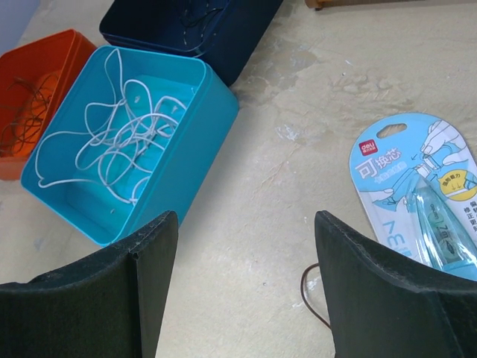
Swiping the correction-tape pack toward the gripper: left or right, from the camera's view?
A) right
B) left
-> B)
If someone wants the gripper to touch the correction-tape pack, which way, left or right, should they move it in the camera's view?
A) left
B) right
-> B)
